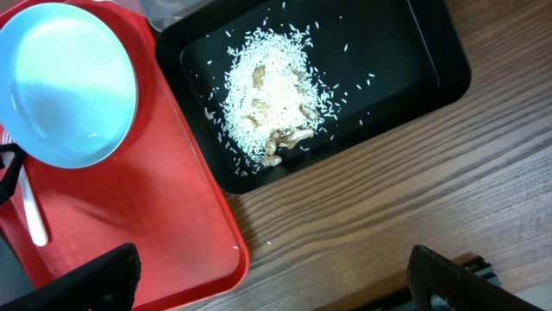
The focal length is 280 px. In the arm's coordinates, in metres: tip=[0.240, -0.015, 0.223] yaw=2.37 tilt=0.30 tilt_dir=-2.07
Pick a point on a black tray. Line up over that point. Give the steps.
Black tray: pixel (398, 33)
Going straight down, the gripper lands at: (290, 157)
Error right in the picture ≈ 0.110 m
Error up in the picture ≈ 0.134 m
Picture right, in the arm's axes = (cos(yaw), sin(yaw)) = (cos(2.37), sin(2.37)) = (-0.717, 0.697)
Picture up, in the arm's axes = (-sin(yaw), cos(yaw)) = (-0.697, -0.717)
Move = error right · picture right + error up · picture up = 0.110 · (-0.717, 0.697) + 0.134 · (-0.697, -0.717) = (-0.172, -0.019) m
Goal = tip + move = (0.240, -0.015) + (-0.172, -0.019) = (0.068, -0.034) m
Length of the move = √((-0.172)² + (-0.019)²) = 0.173 m
Lined up already (within 0.02 m)? 0.173 ≥ 0.02, so no
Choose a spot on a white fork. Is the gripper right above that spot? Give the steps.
White fork: pixel (39, 236)
Going straight down, the gripper lands at: (290, 157)
Error right in the picture ≈ -0.335 m
Error up in the picture ≈ -0.113 m
Picture right, in the arm's axes = (cos(yaw), sin(yaw)) = (cos(2.37), sin(2.37)) = (-0.717, 0.697)
Picture up, in the arm's axes = (-sin(yaw), cos(yaw)) = (-0.697, -0.717)
Move = error right · picture right + error up · picture up = -0.335 · (-0.717, 0.697) + (-0.113) · (-0.697, -0.717) = (0.319, -0.152) m
Goal = tip + move = (0.240, -0.015) + (0.319, -0.152) = (0.559, -0.167) m
Length of the move = √(0.319² + (-0.152)²) = 0.353 m
Lined up (within 0.02 m)? 0.353 ≥ 0.02, so no
